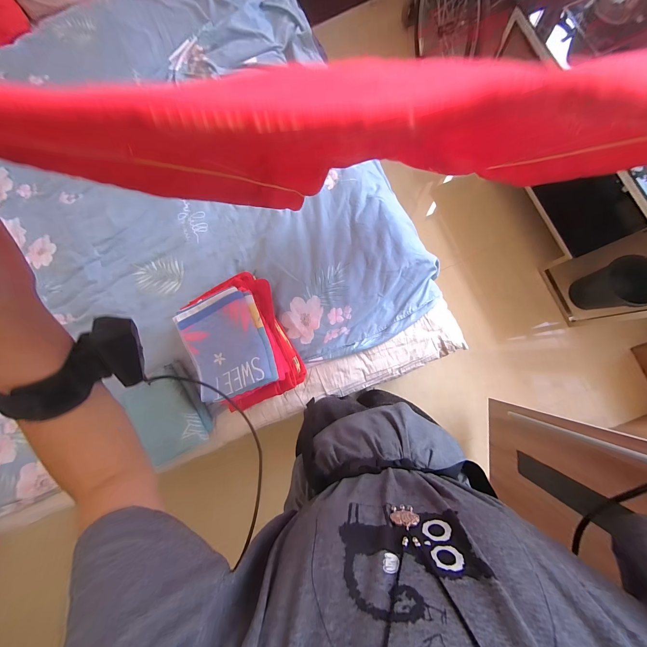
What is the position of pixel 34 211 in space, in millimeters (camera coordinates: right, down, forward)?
(-1124, -436, 1056)

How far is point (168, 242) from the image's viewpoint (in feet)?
3.144

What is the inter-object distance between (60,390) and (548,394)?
6.353 feet

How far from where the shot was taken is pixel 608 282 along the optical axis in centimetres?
122.1

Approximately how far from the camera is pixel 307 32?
1.029 metres

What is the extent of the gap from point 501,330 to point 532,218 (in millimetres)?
649

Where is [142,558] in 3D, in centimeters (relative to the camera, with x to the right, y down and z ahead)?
(-12.8, 16.5, 19.1)

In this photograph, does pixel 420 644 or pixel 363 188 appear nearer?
pixel 420 644

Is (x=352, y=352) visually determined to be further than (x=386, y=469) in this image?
Yes

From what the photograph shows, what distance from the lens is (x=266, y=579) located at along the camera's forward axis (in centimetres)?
20.2

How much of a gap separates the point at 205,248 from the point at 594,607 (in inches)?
41.80

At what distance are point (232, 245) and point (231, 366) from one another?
0.441 meters

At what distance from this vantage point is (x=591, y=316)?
1282mm

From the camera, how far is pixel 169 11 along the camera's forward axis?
3.507 feet

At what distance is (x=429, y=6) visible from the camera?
1.321 metres

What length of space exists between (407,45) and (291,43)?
1074mm

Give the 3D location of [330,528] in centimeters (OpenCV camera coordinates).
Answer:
(0.6, 16.7, 22.2)

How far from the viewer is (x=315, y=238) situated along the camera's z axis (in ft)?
3.030

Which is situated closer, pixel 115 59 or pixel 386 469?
pixel 386 469

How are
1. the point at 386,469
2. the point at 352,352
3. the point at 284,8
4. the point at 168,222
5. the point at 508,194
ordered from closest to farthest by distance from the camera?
the point at 386,469 → the point at 352,352 → the point at 168,222 → the point at 284,8 → the point at 508,194

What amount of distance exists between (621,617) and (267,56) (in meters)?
1.529

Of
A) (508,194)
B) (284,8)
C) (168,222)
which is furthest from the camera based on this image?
(508,194)

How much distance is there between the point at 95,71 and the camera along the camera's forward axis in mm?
1071
